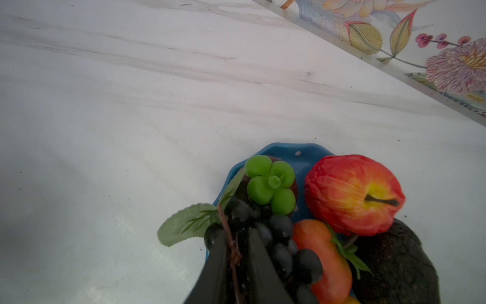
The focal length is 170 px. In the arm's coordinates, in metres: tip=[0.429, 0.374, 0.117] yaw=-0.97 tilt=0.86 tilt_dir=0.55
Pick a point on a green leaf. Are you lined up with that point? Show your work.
Green leaf: at (346, 252)
Spot straight below the gripper: (238, 242)
Error right in the image ~ 0.092 m
Error up in the image ~ -0.011 m
Image right, in the arm's axes = (cos(yaw), sin(yaw)) = (cos(-0.97), sin(-0.97)) = (0.565, -0.825)
Image up, in the arm's axes = (-sin(yaw), cos(yaw)) = (0.825, 0.565)
Move = error right * image right + error up * image up = 0.092 * (0.565, -0.825) + (-0.011) * (0.825, 0.565) = (0.043, -0.082) m
Target = tip + move = (0.429, 0.374) + (0.043, -0.082) = (0.472, 0.292) m
Length of the move = sqrt(0.043**2 + (-0.082)**2) = 0.093 m
Lined up (within 0.02 m)? 0.093 >= 0.02, so no
